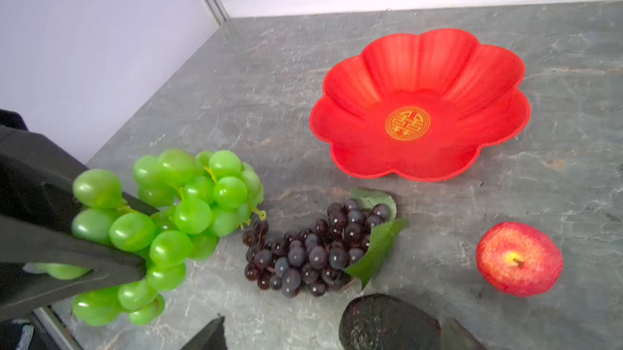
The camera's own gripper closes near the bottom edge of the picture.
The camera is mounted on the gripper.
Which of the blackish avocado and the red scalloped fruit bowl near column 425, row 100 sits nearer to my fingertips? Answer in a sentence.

Comparing the blackish avocado with the red scalloped fruit bowl, the fingertips are nearer to the blackish avocado.

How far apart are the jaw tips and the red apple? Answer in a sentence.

The gap between the jaw tips and the red apple is about 7 inches.

